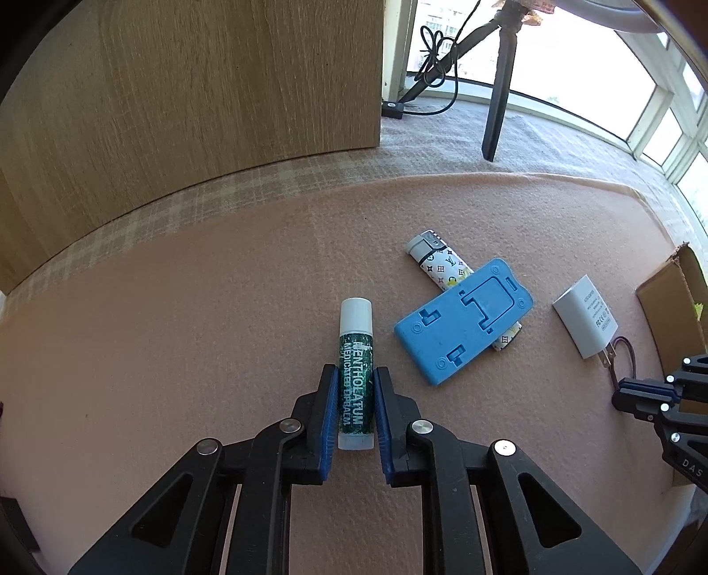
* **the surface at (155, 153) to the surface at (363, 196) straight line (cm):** 17
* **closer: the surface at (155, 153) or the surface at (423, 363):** surface at (423, 363)
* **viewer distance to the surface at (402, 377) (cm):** 13
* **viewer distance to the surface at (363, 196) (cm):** 18
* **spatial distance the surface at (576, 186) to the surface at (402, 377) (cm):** 32
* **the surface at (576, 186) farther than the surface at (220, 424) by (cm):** 11
